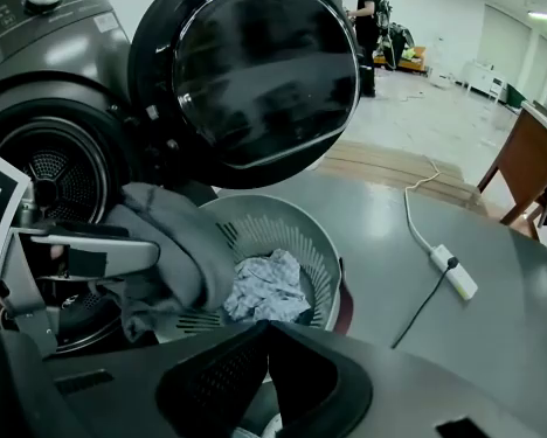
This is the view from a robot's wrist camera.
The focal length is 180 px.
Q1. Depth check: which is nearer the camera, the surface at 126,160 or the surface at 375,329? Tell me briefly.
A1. The surface at 126,160 sits closer.

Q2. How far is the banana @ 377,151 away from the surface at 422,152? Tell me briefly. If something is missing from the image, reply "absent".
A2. absent

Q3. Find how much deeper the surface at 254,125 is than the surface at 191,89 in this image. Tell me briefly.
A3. Close to 0.079 meters.

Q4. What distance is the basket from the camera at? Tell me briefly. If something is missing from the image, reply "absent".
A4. Roughly 0.286 meters.

